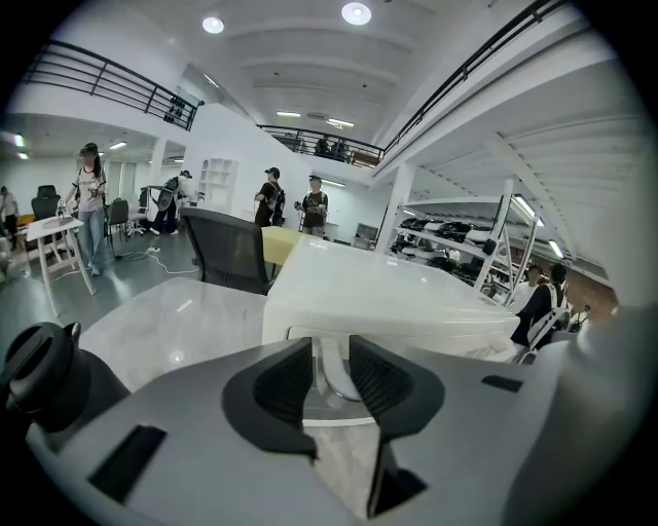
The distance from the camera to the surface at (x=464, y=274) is 4 feet.
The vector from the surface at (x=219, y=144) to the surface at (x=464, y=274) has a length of 17 feet.
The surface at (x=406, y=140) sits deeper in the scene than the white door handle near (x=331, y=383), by 7 feet.
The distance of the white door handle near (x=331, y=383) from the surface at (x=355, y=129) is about 24 feet.
